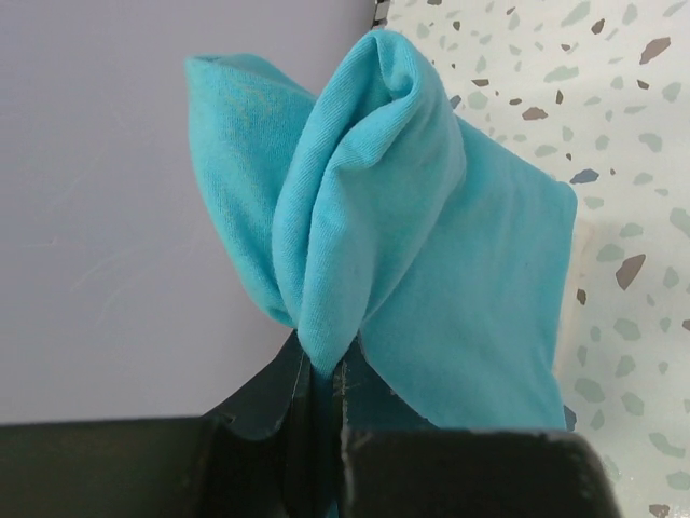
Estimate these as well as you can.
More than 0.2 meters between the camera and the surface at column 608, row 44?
yes
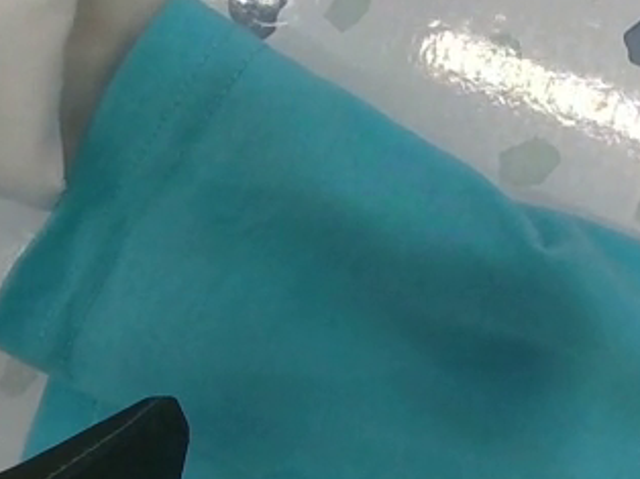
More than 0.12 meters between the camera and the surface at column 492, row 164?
yes
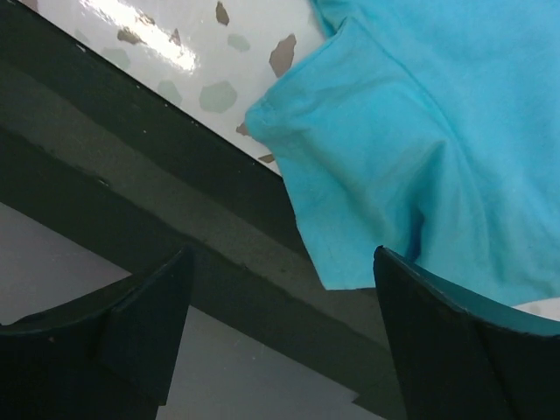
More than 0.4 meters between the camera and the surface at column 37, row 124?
no
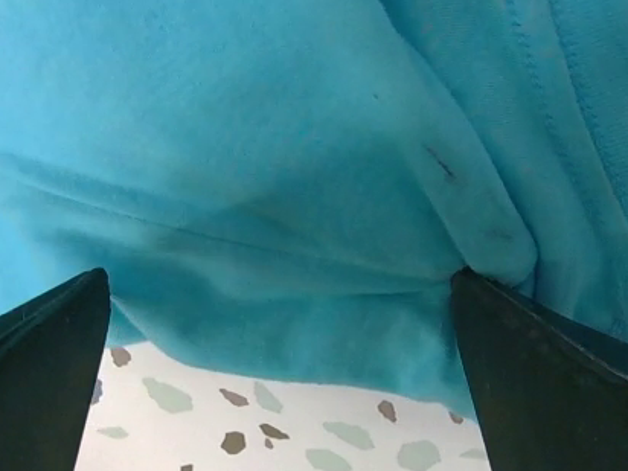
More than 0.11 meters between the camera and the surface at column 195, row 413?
yes
